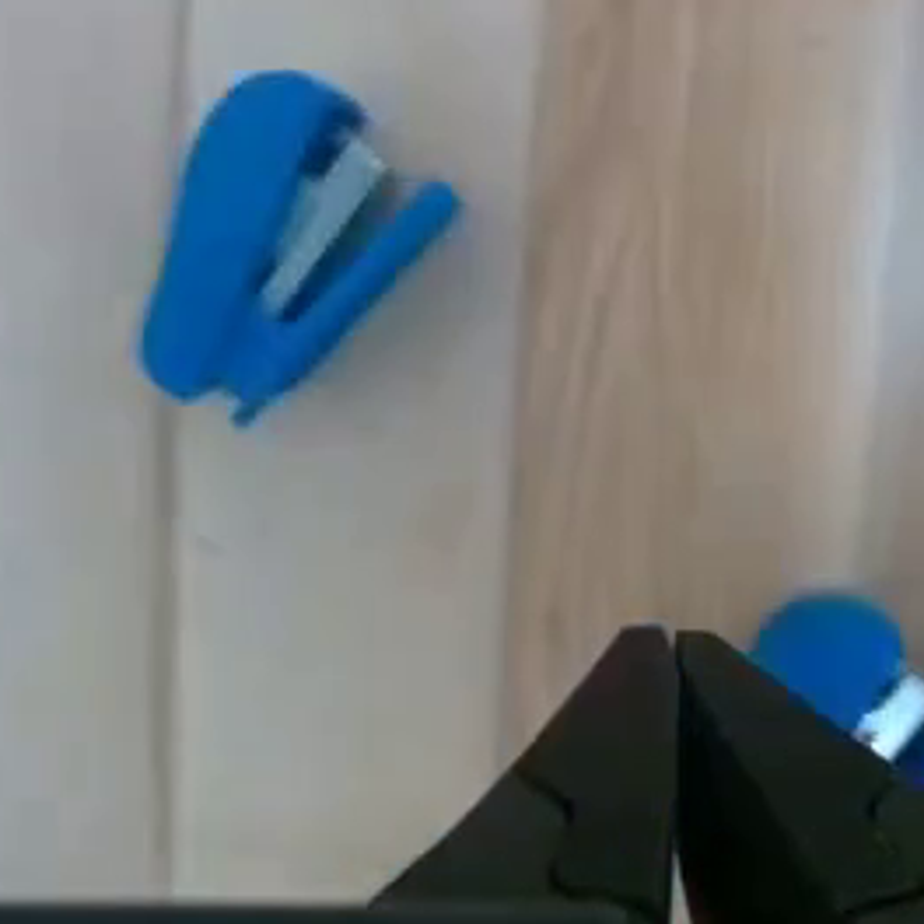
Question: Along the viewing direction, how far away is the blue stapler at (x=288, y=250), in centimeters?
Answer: 13.0 cm.

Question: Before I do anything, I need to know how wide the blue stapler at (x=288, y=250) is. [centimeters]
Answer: 2.5 cm.

